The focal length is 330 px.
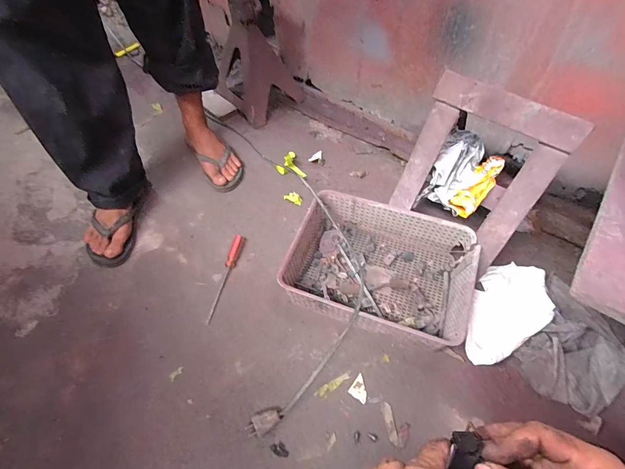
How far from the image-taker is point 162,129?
3.434ft

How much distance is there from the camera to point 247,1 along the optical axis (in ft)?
2.933

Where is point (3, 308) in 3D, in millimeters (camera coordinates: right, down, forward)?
(-650, 156, 703)

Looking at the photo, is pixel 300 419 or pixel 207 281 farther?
pixel 207 281

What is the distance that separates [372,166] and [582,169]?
50.1cm

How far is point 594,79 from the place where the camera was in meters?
0.692

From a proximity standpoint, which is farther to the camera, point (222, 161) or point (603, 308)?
point (222, 161)

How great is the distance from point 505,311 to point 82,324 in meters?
0.864

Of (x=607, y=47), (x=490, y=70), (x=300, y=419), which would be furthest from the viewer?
(x=490, y=70)

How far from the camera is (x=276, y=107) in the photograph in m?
1.107

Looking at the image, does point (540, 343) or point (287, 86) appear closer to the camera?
point (540, 343)

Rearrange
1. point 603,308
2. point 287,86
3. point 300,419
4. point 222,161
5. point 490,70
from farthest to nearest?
point 287,86 > point 222,161 > point 490,70 > point 300,419 > point 603,308

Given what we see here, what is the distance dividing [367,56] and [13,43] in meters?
0.784

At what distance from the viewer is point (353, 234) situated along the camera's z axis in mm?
804

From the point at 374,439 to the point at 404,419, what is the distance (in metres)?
0.063

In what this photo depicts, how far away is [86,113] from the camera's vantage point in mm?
658

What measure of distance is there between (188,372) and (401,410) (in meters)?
0.401

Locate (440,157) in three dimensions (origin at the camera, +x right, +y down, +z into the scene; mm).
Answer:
(270, -161, 703)

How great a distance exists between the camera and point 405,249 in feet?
2.561

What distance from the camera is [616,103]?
689 millimetres

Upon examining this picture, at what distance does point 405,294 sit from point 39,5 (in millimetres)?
824

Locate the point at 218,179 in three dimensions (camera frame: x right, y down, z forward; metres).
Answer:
(-0.253, -0.150, 0.902)

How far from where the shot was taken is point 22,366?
646mm
